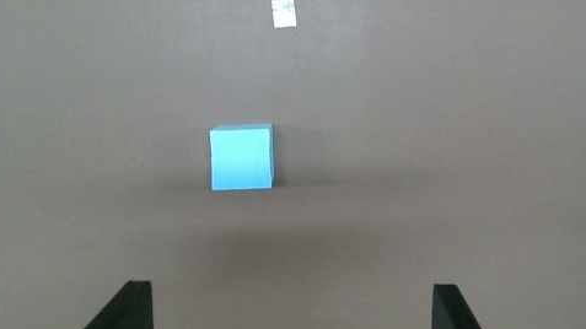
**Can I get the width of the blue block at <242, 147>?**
6.1 centimeters

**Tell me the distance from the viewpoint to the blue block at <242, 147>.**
47.8 centimeters

